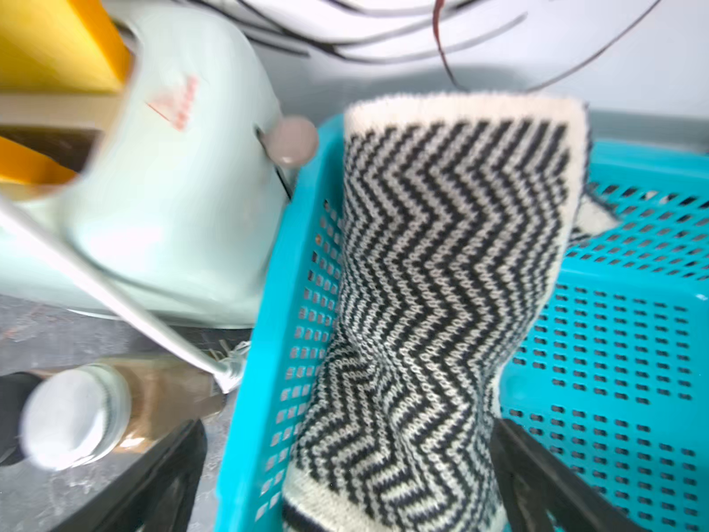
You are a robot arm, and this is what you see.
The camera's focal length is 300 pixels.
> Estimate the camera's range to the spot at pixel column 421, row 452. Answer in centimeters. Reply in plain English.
The estimated depth of the spot at pixel column 421, row 452 from the camera is 14.8cm.
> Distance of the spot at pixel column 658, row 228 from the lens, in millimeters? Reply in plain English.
Seen from the camera, the spot at pixel column 658, row 228 lies at a depth of 200mm.
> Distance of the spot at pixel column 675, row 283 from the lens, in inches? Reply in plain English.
The spot at pixel column 675, row 283 sits 9.6in from the camera.
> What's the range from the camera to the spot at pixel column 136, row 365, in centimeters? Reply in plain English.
From the viewpoint of this photo, the spot at pixel column 136, row 365 is 16.8cm away.
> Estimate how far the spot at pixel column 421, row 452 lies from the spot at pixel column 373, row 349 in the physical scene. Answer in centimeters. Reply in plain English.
Measured in 3D, the distance from the spot at pixel column 373, row 349 to the spot at pixel column 421, row 452 is 5.1cm.
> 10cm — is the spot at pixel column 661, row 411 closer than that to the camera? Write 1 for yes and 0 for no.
0
